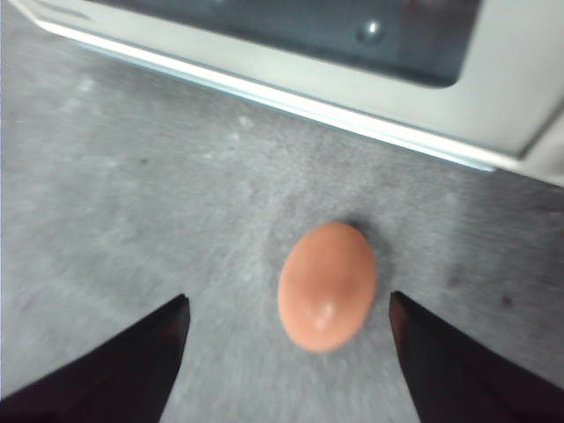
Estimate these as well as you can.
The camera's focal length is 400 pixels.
Prompt: How far is the surface at (395, 122) from me, looking through this camera? Round it. Spell it out.
Response: Nineteen centimetres.

Prompt: Which has more distance from the camera: the surface at (252, 27) or the surface at (340, 218)?
Response: The surface at (340, 218).

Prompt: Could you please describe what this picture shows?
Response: A smooth, orange-brown, egg-like object rests on a mottled grey surface between two dark gripper fingers, with part of a pale-framed item with a dark panel at the top.

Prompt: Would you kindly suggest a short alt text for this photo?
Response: Orange-brown egg-like object near a robot gripper

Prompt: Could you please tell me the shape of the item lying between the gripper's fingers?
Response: Oval, like an egg

Prompt: Could you estimate how far the surface at (166, 156) is from the camera? Round it. Spell it out.
Response: Twenty-five centimetres.

Prompt: Depth estimate for the egg seen at (326, 285), please. Round it. Spell it out.
Response: Seventeen centimetres.

